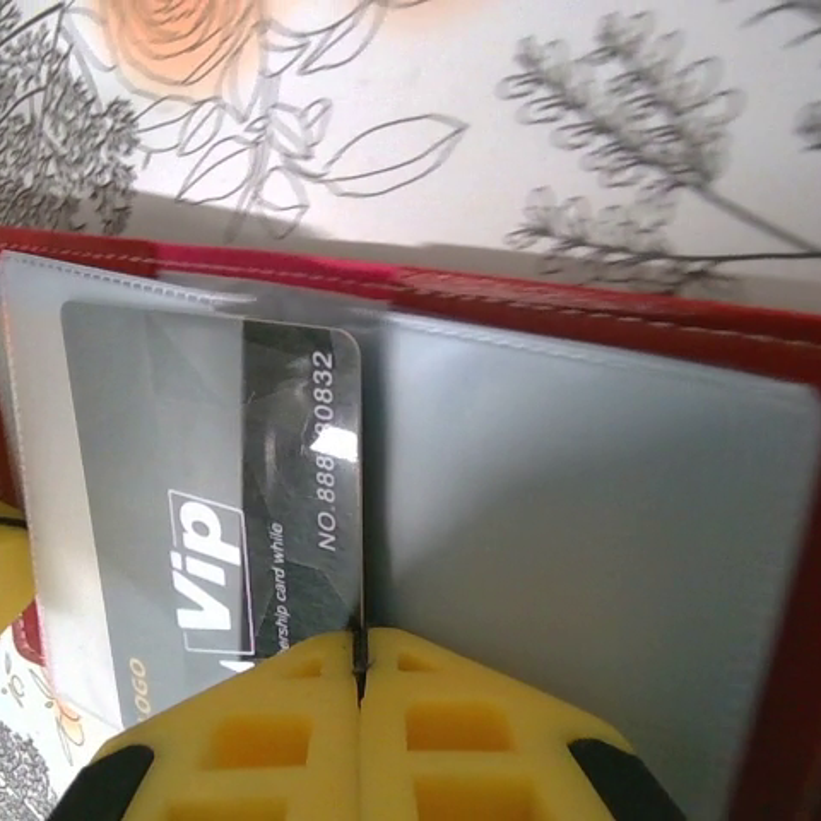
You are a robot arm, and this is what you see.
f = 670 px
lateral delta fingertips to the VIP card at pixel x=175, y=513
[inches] left: 1.1 inches
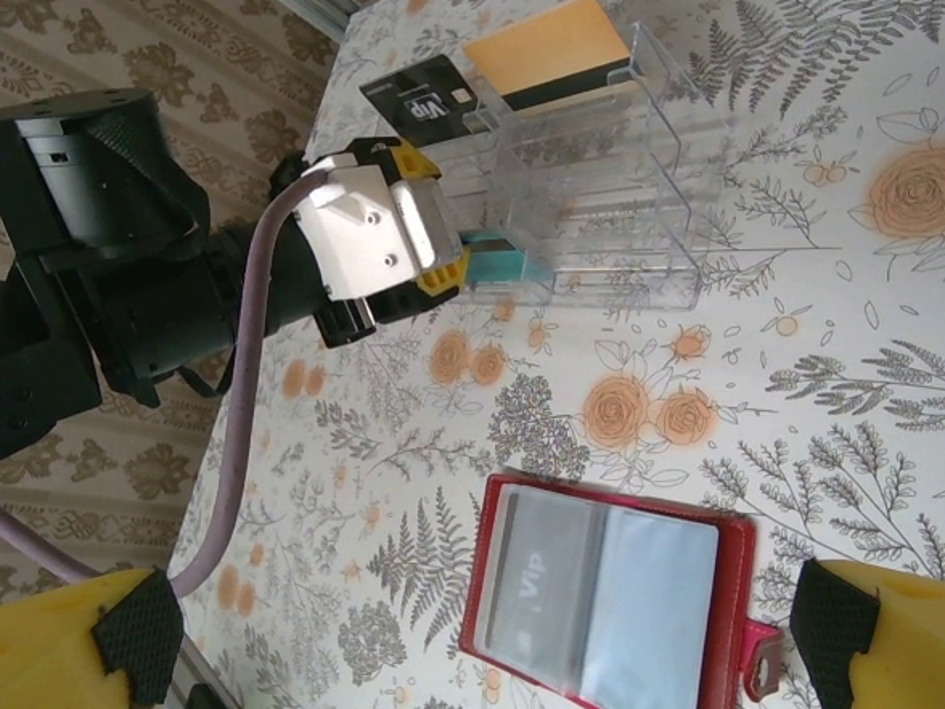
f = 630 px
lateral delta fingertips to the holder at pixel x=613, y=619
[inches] right: 2.5 inches
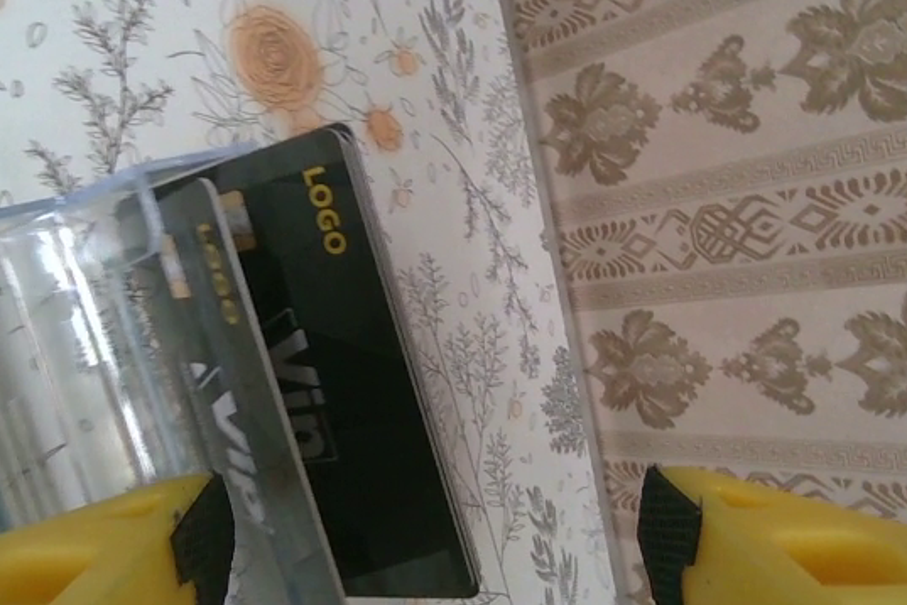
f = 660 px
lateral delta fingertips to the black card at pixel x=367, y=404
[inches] left: 0.5 inches
